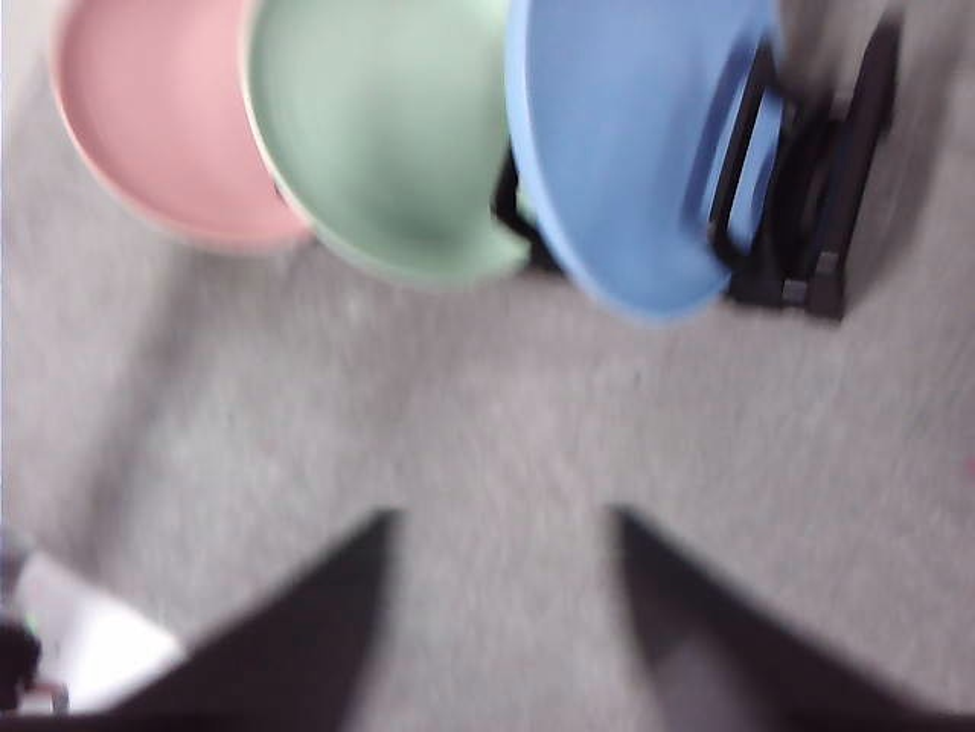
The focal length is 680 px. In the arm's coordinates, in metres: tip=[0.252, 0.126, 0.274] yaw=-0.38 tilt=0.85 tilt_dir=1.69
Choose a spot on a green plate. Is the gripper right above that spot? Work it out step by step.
Green plate: at (380, 138)
Going straight down, the gripper lands at: (749, 587)
Offset right in the image ≈ -0.150 m
Offset up in the image ≈ 0.232 m
Image right, in the arm's axes = (cos(yaw), sin(yaw)) = (cos(-0.38), sin(-0.38)) = (0.929, -0.371)
Image up, in the arm's axes = (-sin(yaw), cos(yaw)) = (0.371, 0.929)
Move = offset right × image right + offset up × image up = -0.150 × (0.929, -0.371) + 0.232 × (0.371, 0.929) = (-0.053, 0.271) m
New position = tip + move = (0.252, 0.126) + (-0.053, 0.271) = (0.199, 0.397) m
Length of the move = √((-0.053)² + 0.271²) = 0.276 m
Lined up (within 0.02 m)? 0.276 ≥ 0.02, so no
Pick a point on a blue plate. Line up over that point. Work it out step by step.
Blue plate: at (632, 147)
Going straight down, the gripper lands at: (749, 587)
Offset right in the image ≈ -0.012 m
Offset up in the image ≈ 0.184 m
Image right, in the arm's axes = (cos(yaw), sin(yaw)) = (cos(-0.38), sin(-0.38)) = (0.929, -0.371)
Image up, in the arm's axes = (-sin(yaw), cos(yaw)) = (0.371, 0.929)
Move = offset right × image right + offset up × image up = -0.012 × (0.929, -0.371) + 0.184 × (0.371, 0.929) = (0.057, 0.175) m
New position = tip + move = (0.252, 0.126) + (0.057, 0.175) = (0.309, 0.301) m
Length of the move = √(0.057² + 0.175²) = 0.184 m
Lined up to begin with (within 0.02 m)? 0.184 ≥ 0.02, so no
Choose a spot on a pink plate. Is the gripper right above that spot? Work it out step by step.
Pink plate: at (147, 130)
Going straight down, the gripper lands at: (749, 587)
Offset right in the image ≈ -0.321 m
Offset up in the image ≈ 0.280 m
Image right, in the arm's axes = (cos(yaw), sin(yaw)) = (cos(-0.38), sin(-0.38)) = (0.929, -0.371)
Image up, in the arm's axes = (-sin(yaw), cos(yaw)) = (0.371, 0.929)
Move = offset right × image right + offset up × image up = -0.321 × (0.929, -0.371) + 0.280 × (0.371, 0.929) = (-0.194, 0.379) m
New position = tip + move = (0.252, 0.126) + (-0.194, 0.379) = (0.058, 0.505) m
Length of the move = √((-0.194)² + 0.379²) = 0.426 m
Lined up (within 0.02 m)? 0.426 ≥ 0.02, so no
